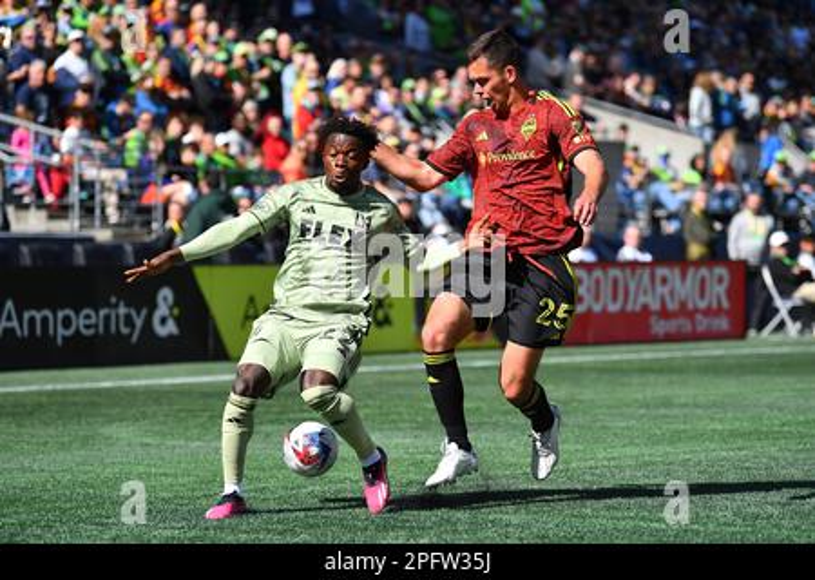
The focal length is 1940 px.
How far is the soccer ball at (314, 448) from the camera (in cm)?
993.0
